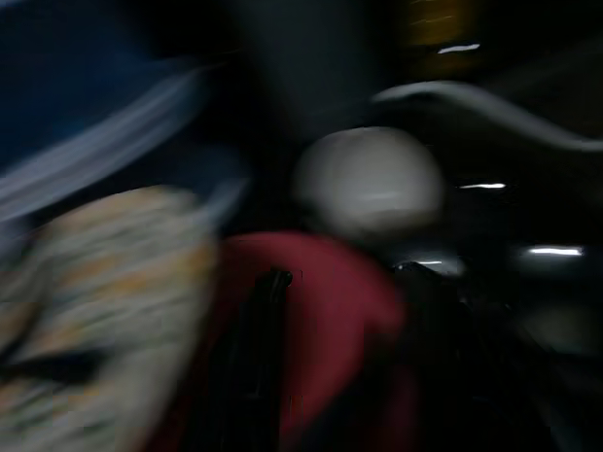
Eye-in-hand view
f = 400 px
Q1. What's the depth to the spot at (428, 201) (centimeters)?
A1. 23.2 centimeters

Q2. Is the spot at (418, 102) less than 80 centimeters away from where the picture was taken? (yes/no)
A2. yes

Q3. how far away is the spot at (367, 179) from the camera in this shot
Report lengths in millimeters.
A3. 244 millimeters

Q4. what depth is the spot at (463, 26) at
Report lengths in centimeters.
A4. 40.9 centimeters

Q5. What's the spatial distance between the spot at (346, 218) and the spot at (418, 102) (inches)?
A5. 8.0 inches

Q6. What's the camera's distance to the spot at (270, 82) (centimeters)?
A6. 36.2 centimeters

